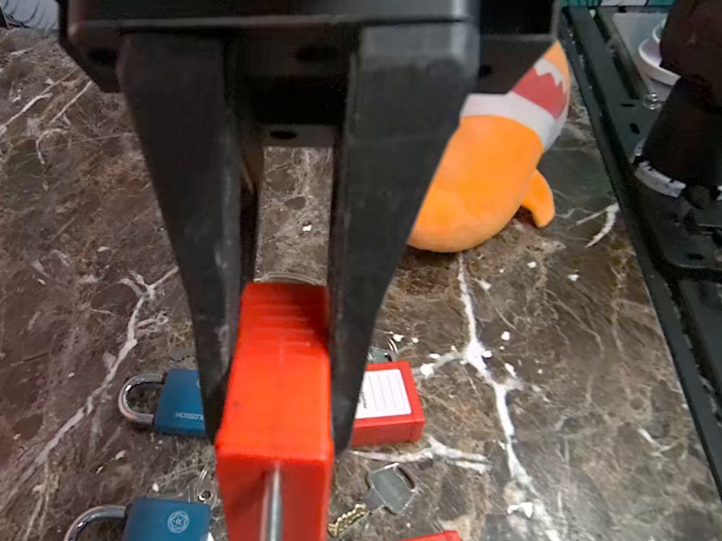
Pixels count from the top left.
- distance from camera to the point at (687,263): 39.5cm
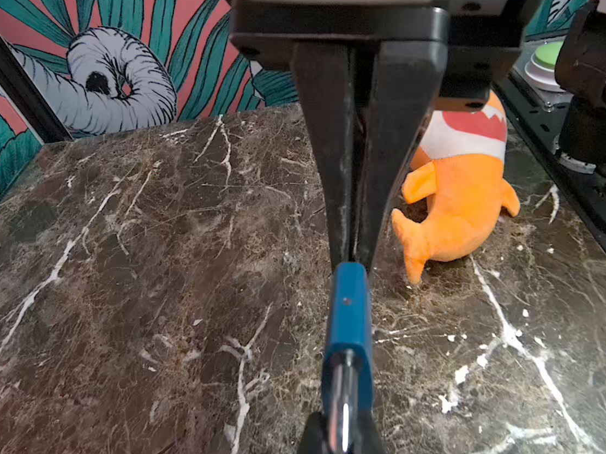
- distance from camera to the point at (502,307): 29.8cm
